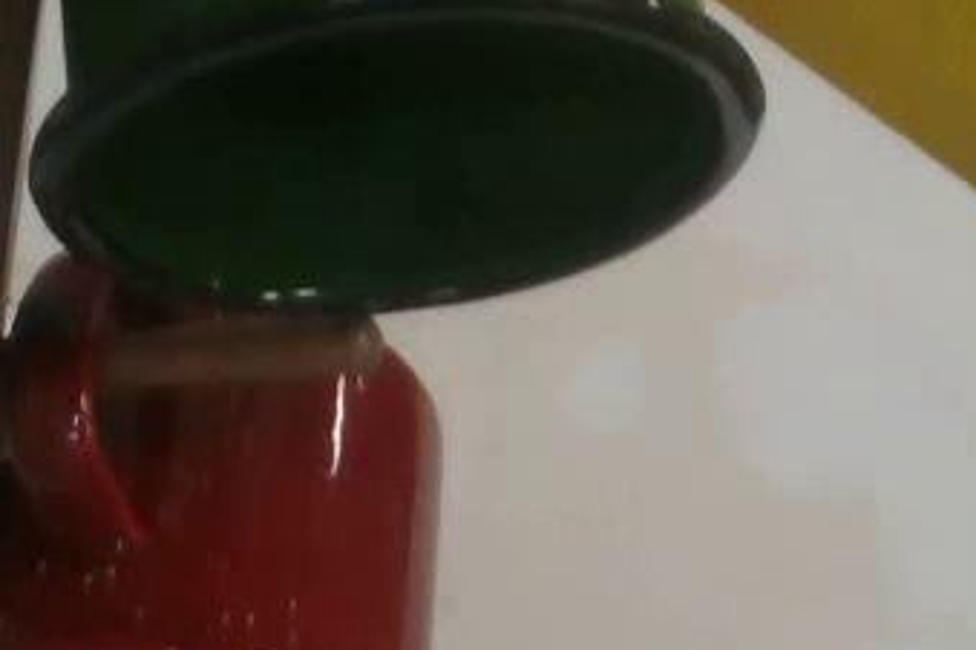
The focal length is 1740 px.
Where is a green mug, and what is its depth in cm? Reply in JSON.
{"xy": [398, 58], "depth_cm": 24.9}
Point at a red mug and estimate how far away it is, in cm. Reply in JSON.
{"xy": [194, 611], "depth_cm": 27.0}
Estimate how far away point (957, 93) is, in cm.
86.5
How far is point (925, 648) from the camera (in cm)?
47.6
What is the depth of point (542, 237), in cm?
24.5
